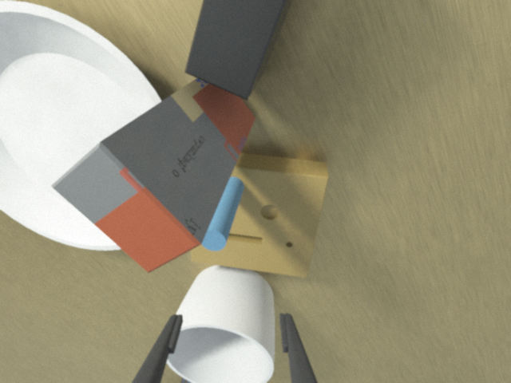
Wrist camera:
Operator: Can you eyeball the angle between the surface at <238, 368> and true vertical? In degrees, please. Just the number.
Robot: 3
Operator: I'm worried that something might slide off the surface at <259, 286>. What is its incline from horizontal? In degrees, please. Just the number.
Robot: 83
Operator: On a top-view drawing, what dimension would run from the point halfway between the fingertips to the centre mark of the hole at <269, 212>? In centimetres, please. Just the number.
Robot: 1
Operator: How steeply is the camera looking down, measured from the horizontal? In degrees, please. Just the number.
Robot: 58
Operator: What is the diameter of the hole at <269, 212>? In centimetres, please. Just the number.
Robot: 1
